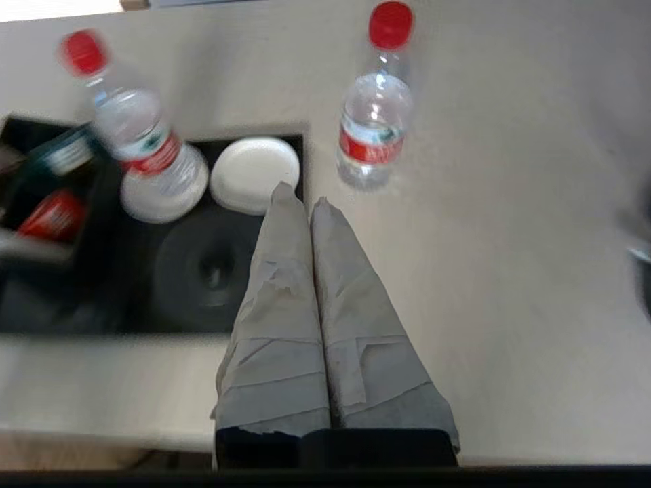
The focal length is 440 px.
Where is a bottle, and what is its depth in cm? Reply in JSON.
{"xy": [378, 100], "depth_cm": 35.0}
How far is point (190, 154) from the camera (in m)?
0.485
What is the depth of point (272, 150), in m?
0.492
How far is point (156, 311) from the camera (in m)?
0.448
